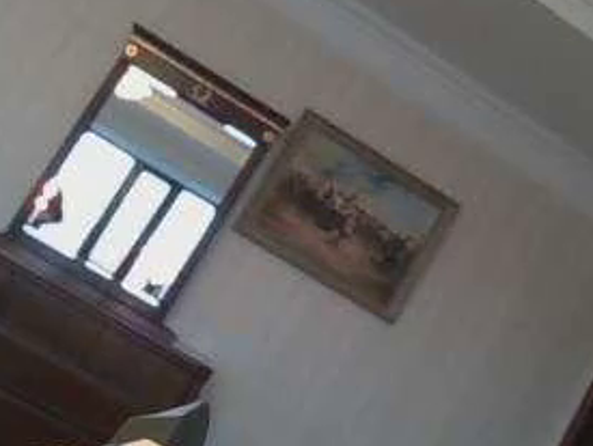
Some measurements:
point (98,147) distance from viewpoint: 11.2 ft.
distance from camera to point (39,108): 11.2 ft.
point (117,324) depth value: 9.8 ft.
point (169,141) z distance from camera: 11.4 ft.
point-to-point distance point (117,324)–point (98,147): 2.6 ft.
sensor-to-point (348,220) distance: 11.8 ft.
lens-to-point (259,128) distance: 11.5 ft.
